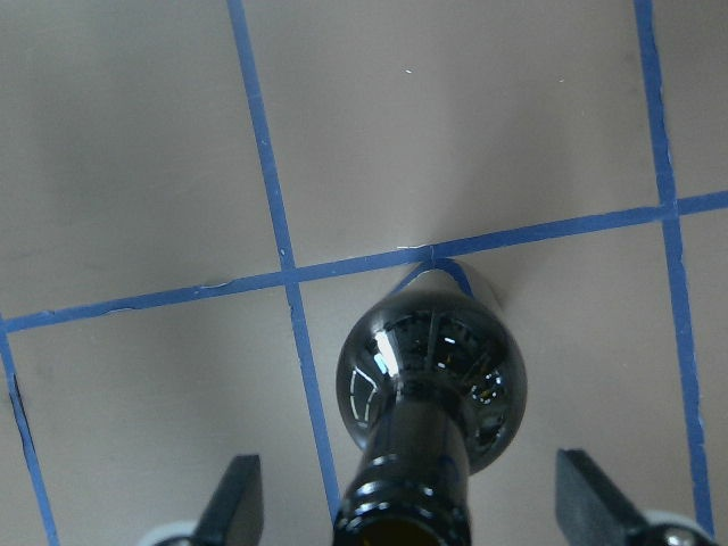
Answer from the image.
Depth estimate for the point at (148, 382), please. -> 391mm
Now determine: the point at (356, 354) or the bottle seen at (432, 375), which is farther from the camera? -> the point at (356, 354)
